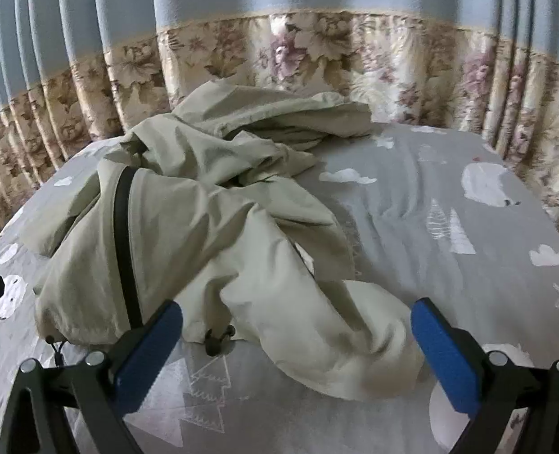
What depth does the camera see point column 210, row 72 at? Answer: It's 55.6 centimeters away.
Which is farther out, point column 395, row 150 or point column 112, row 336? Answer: Point column 395, row 150, I'd say.
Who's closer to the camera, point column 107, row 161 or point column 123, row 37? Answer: Point column 107, row 161 is the nearer one.
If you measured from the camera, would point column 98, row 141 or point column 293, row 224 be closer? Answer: Closer: point column 293, row 224
